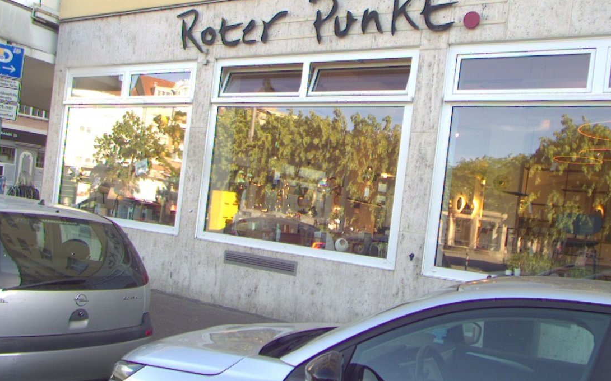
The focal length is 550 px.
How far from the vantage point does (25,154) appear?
86.2 feet

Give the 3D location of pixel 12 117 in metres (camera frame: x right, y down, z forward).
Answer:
(-4.01, -0.96, 7.88)

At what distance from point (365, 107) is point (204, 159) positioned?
2.72 meters

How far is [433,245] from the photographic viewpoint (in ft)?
20.9

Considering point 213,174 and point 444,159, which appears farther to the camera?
point 213,174

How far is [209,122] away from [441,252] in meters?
3.96

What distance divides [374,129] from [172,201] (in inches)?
190

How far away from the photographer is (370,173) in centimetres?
1275

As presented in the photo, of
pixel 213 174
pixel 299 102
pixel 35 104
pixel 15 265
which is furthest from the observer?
pixel 35 104

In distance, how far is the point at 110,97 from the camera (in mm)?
11277

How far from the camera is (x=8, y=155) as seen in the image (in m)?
27.3

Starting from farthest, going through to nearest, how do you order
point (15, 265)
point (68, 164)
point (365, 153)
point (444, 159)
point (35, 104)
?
point (35, 104)
point (365, 153)
point (68, 164)
point (444, 159)
point (15, 265)

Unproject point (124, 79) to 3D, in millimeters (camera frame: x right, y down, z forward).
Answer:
(-3017, -1779, 9588)

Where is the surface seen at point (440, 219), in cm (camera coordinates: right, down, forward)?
(156, 33, 631)

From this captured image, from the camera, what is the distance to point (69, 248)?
380 centimetres

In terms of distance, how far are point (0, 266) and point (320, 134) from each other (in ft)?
46.2

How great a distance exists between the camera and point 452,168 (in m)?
6.76

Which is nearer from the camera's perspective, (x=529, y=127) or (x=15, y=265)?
(x=15, y=265)

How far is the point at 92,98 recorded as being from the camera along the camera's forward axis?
32.8 ft

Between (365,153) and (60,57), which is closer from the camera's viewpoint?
(60,57)

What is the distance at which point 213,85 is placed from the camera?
8468 mm

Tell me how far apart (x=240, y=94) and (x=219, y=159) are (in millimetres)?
1060

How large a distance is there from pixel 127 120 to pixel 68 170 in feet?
5.50
